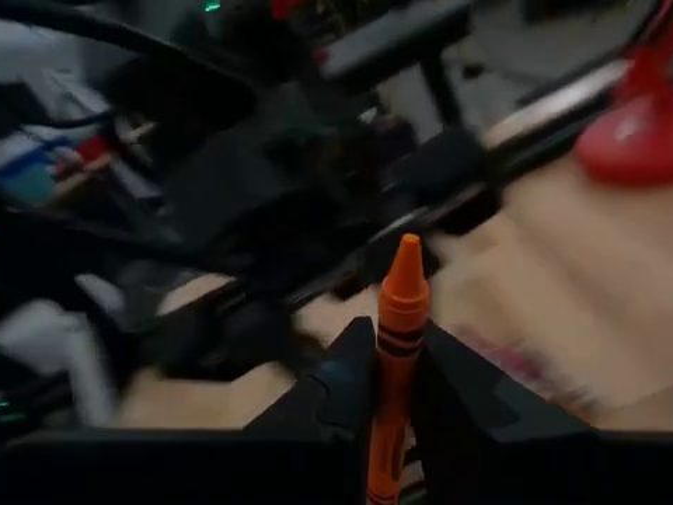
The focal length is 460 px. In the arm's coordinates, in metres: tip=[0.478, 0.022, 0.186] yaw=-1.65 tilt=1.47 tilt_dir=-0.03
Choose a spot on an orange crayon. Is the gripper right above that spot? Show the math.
Orange crayon: pixel (396, 349)
Spot straight below the gripper: below the picture
Error right in the picture ≈ 0.004 m
Error up in the picture ≈ -0.021 m (measured in the arm's xy plane; from this camera angle, the point appears above the landing spot)
Picture right, in the arm's axes = (cos(yaw), sin(yaw)) = (cos(-1.65), sin(-1.65)) = (-0.079, -0.997)
Picture up, in the arm's axes = (-sin(yaw), cos(yaw)) = (0.997, -0.079)
Move = error right × picture right + error up × picture up = 0.004 × (-0.079, -0.997) + (-0.021) × (0.997, -0.079) = (-0.021, -0.002) m
Goal = tip + move = (0.478, 0.022) + (-0.021, -0.002) = (0.457, 0.020) m
Length of the move = √((-0.021)² + (-0.002)²) = 0.021 m
Lined up (within 0.02 m)? 0.021 ≥ 0.02, so no
